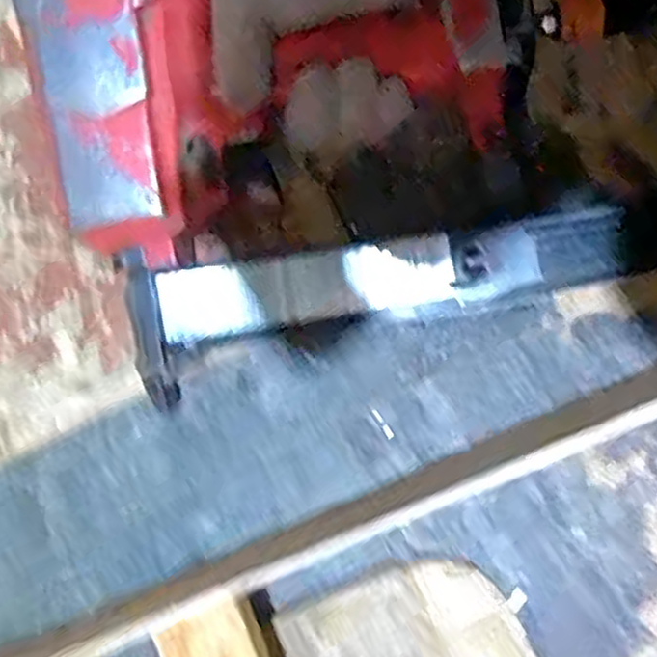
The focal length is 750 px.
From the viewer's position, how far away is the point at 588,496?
407 millimetres

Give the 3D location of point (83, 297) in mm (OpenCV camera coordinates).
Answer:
(-134, -18, 427)

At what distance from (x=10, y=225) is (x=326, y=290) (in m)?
0.19

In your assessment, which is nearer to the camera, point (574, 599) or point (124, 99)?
point (124, 99)

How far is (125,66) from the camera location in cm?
35.6

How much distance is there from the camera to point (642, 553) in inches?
15.73

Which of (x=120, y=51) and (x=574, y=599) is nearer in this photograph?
(x=120, y=51)

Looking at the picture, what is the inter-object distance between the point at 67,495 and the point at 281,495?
0.12m

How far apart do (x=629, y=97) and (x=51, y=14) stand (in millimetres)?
323

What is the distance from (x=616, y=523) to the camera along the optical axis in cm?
40.3

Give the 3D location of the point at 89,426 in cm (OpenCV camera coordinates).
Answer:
(-12.8, 5.2, 42.8)

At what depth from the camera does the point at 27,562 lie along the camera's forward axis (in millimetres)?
423

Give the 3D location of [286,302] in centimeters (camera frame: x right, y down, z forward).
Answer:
(-2.1, -1.4, 39.2)

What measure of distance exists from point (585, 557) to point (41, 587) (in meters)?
0.28

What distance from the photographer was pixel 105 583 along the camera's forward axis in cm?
41.9

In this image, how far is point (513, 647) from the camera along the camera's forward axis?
1.282 ft

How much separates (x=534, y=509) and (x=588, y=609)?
0.06 meters

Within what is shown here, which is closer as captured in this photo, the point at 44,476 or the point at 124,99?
the point at 124,99

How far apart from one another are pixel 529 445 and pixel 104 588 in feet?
0.77

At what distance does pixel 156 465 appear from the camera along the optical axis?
0.43 meters

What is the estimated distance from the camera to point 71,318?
425mm
